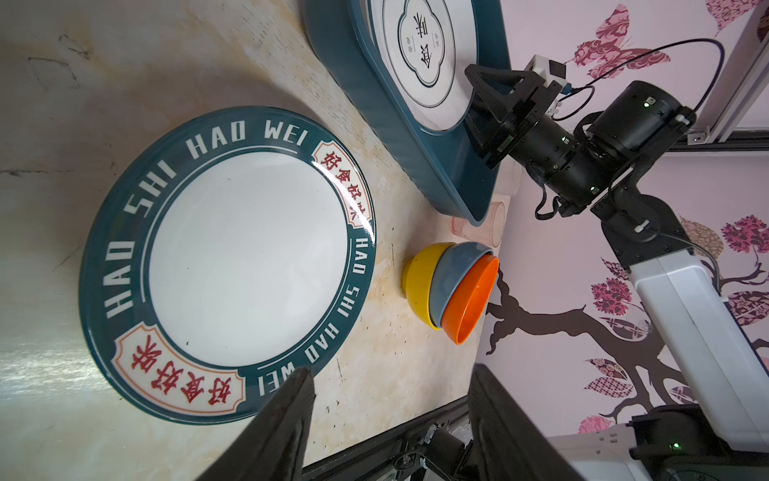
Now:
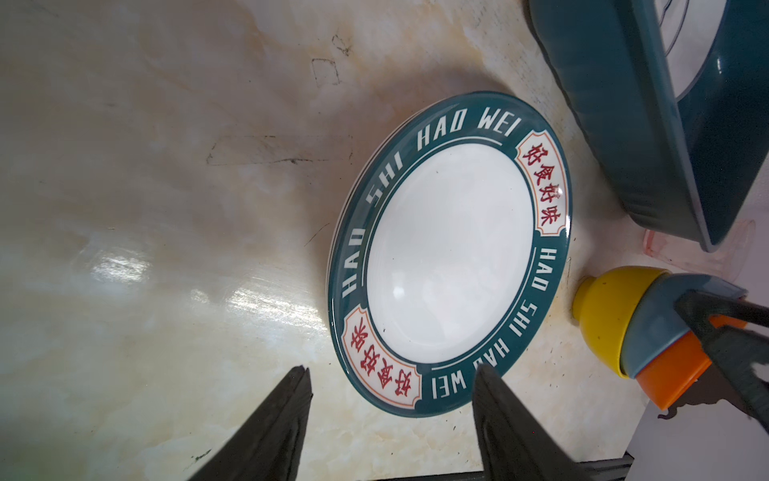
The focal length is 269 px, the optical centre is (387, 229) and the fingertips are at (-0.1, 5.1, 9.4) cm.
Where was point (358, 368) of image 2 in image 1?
[147, 390]
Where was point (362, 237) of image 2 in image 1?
[130, 250]
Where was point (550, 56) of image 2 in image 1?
[338, 82]
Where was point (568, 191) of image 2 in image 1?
[366, 190]
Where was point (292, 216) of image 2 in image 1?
[23, 237]
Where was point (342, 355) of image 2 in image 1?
[115, 381]
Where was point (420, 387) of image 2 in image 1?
[244, 389]
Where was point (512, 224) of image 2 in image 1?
[325, 221]
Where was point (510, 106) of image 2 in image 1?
[292, 119]
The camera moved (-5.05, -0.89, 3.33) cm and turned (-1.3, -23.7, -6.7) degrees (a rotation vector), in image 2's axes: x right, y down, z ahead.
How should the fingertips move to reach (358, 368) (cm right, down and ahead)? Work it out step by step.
Same point in image 1: (147, 390)
Lens distortion: small
Corrected for the turn = (147, 390) rotated by (1.3, 23.7, 6.7) degrees = (289, 331)
Disparity in x = 289 - 358 = -69 px
Pixels from centre = 289 - 387 = -98 px
Depth = (focal length * move right - pixels from centre * move ahead) / disparity = (269 * (-5.05) - (-98) * 3.33) / (-69) = (-1358.45 - (-326.34)) / (-69) = -1032.11 / (-69) = 15.0 cm
Right of the camera: about -1.6 cm
Down from the camera: about 7.2 cm
Offset = (right, down, depth) - fingertips = (-1.6, 7.2, 15.0) - (-0.1, 5.1, 9.4) = (-1.5, 2.1, 5.6) cm
Between the fingers? no
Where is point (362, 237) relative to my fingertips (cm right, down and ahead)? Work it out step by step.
Same point in image 1: (130, 250)
Lens distortion: small
Corrected for the turn = (130, 250) rotated by (1.3, 23.7, 6.7) degrees = (289, 222)
Disparity in x = 289 - 362 = -73 px
Pixels from centre = 289 - 387 = -98 px
Depth = (focal length * move right - pixels from centre * move ahead) / disparity = (269 * (-5.05) - (-98) * 3.33) / (-73) = (-1358.45 - (-326.34)) / (-73) = -1032.11 / (-73) = 14.1 cm
Right of the camera = (x - centre x) * depth / focal length = (362 - 387) * 14.1 / 269 = -1.3 cm
Down from the camera = (y - centre y) * depth / focal length = (237 - 229) * 14.1 / 269 = 0.4 cm
Offset = (right, down, depth) - fingertips = (-1.3, 0.4, 14.1) - (-0.1, 5.1, 9.4) = (-1.2, -4.7, 4.7) cm
Between the fingers? no
